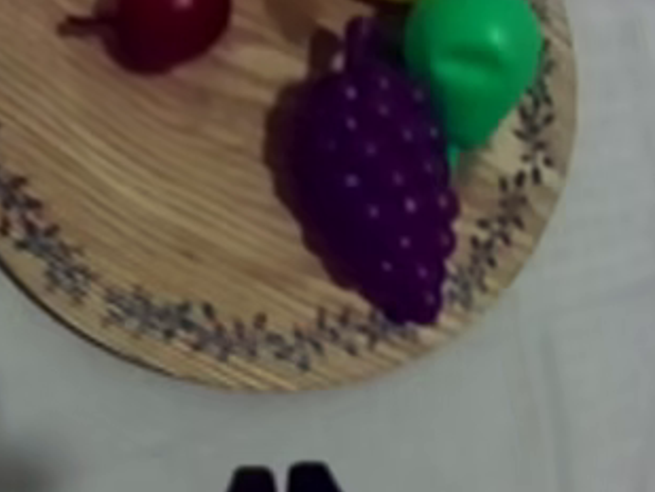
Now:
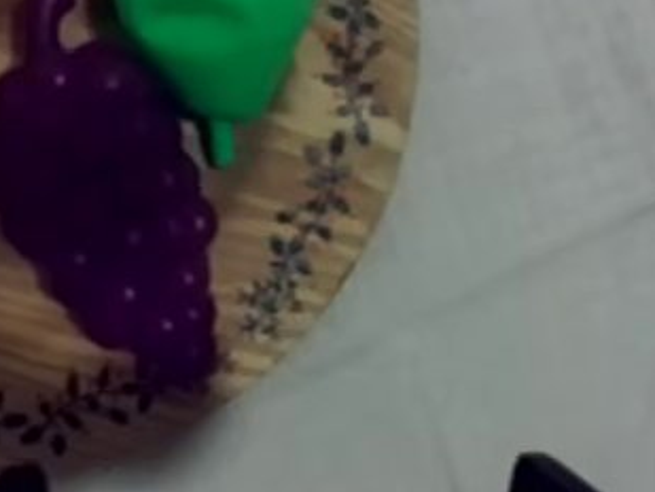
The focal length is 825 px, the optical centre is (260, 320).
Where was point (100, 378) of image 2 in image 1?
[342, 317]
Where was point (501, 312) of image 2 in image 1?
[603, 326]
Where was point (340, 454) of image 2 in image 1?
[489, 414]
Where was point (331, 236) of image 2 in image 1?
[510, 243]
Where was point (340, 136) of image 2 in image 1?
[521, 174]
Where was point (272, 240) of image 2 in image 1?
[472, 238]
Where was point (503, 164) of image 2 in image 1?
[613, 218]
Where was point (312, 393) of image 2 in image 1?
[477, 361]
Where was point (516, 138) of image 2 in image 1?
[622, 202]
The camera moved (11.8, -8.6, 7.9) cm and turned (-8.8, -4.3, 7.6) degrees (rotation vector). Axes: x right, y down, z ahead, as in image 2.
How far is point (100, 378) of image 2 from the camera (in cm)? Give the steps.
Same point in image 1: (342, 317)
Lens distortion: small
With the camera's turn undone = (342, 317) rotated by (8.8, 4.3, -7.6) degrees = (397, 173)
Disparity in x = 397 - 100 = 297 px
Pixels from centre = 397 - 260 = 137 px
Depth = (focal length × move right - pixels from centre × move ahead) / disparity = (825 × 11.8 - 137 × 7.9) / 297 = (9735 - 1082.3) / 297 = 8652.7 / 297 = 29.1 cm
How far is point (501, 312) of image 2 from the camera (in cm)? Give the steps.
Same point in image 1: (603, 326)
Lens distortion: too large to triangulate
Depth ≈ 33.0 cm
